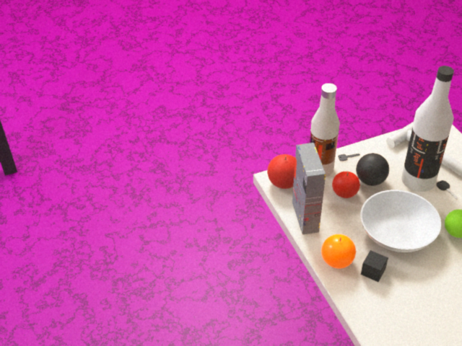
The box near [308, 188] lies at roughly 1.33 m from the camera.
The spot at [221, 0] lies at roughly 3.25 m from the camera.
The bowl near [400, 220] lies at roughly 1.44 m from the camera.
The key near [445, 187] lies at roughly 1.51 m from the camera.
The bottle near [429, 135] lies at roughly 1.39 m from the camera.
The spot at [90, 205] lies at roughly 2.32 m from the camera.
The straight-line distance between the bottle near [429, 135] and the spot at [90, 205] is 1.29 m.
